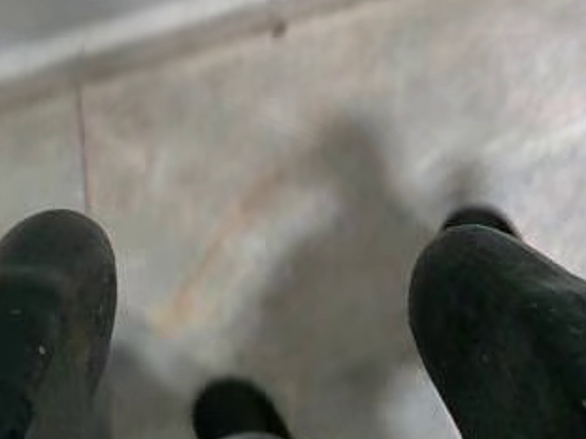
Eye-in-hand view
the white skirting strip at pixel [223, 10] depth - 22.6 in.
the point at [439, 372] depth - 4.0 in.
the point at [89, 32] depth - 22.0 in.
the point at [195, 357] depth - 25.8 in.
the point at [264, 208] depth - 26.1 in.
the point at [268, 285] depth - 26.1 in.
